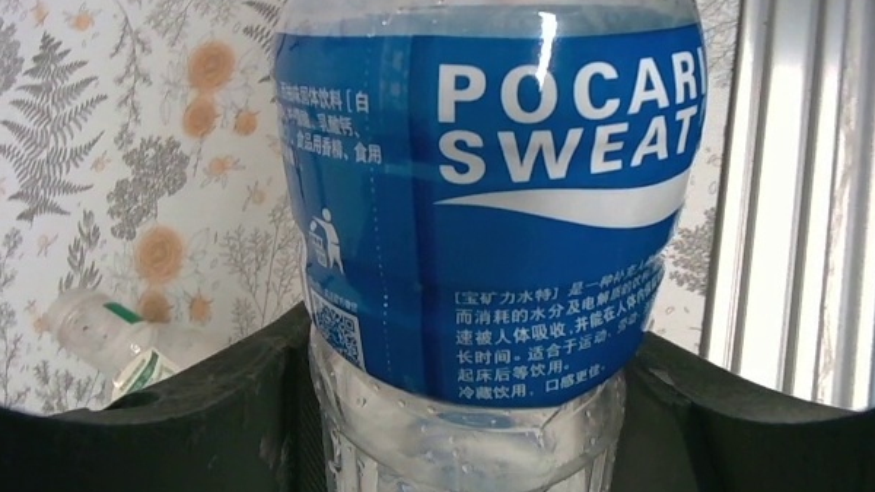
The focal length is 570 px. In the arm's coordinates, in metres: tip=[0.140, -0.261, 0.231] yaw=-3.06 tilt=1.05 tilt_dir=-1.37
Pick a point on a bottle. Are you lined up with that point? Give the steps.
Bottle: pixel (492, 162)
Spot straight below the gripper: (461, 293)
Error right in the image ≈ 0.022 m
Error up in the image ≈ 0.011 m
Image right, in the arm's axes = (cos(yaw), sin(yaw)) = (cos(-3.06), sin(-3.06)) = (-0.997, -0.082)
Image up, in the arm's axes = (-sin(yaw), cos(yaw)) = (0.082, -0.997)
Move = error right * image right + error up * image up = 0.022 * (-0.997, -0.082) + 0.011 * (0.082, -0.997) = (-0.021, -0.013) m
New position = tip + move = (0.140, -0.261) + (-0.021, -0.013) = (0.119, -0.274) m
Distance to move = sqrt((-0.021)^2 + (-0.013)^2) = 0.025 m
Lined up (within 0.02 m)? 0.025 >= 0.02, so no
